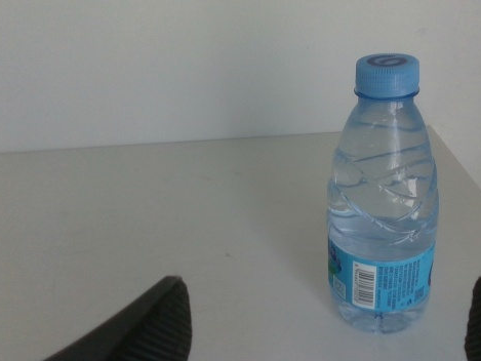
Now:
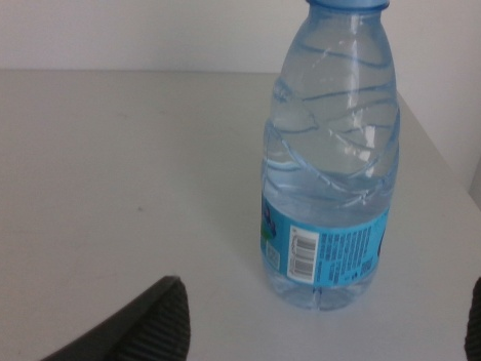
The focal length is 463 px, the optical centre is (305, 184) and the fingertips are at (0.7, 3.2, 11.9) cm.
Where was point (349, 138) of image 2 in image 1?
[395, 190]
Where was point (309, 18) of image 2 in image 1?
[358, 105]
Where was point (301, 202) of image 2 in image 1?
[360, 242]
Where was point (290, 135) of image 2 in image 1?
[347, 189]
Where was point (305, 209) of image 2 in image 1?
[363, 248]
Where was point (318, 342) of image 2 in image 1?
[382, 360]
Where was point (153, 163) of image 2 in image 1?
[233, 216]
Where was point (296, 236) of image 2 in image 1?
[358, 269]
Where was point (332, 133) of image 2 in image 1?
[381, 187]
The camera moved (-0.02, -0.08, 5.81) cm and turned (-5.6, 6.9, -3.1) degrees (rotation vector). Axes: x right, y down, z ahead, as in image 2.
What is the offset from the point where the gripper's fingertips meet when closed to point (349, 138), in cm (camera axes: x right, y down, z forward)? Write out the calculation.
Same point in image 1: (395, 190)
Lens distortion: small
With the camera's turn undone = (395, 190) rotated by (5.6, -6.9, 3.1) degrees = (339, 148)
Shift in x = 339 − 349 = -10 px
Pixels from centre = 339 − 305 = 34 px
Depth = (focal length × move right − pixels from centre × move ahead) ÷ shift = (463 × (-0.02) − 34 × 5.81) ÷ (-10) = (-9.26 − 197.54) ÷ (-10) = -206.8 ÷ (-10) = 20.7 cm
Right of the camera = (x − centre x) × depth ÷ focal length = (349 − 305) × 20.7 ÷ 463 = 2.0 cm
Down from the camera = (y − centre y) × depth ÷ focal length = (138 − 184) × 20.7 ÷ 463 = -2.1 cm
Offset = (right, down, depth) − fingertips = (2.0, -2.1, 20.7) − (0.7, 3.2, 11.9) = (1.3, -5.3, 8.8) cm
Between the fingers? no
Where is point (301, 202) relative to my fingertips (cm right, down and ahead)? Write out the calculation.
Same point in image 1: (360, 242)
Lens distortion: small
With the camera's turn undone = (360, 242) rotated by (5.6, -6.9, 3.1) degrees = (302, 198)
Shift in y = 198 − 202 = -4 px, too small to triangulate
Estimated depth ≈ 21.0 cm
Right of the camera = (x − centre x) × depth ÷ focal length = (301 − 305) × 21.0 ÷ 463 = -0.2 cm
Down from the camera = (y − centre y) × depth ÷ focal length = (202 − 184) × 21.0 ÷ 463 = 0.8 cm
Offset = (right, down, depth) − fingertips = (-0.2, 0.8, 21.0) − (0.7, 3.2, 11.9) = (-0.9, -2.4, 9.1) cm
Between the fingers? no
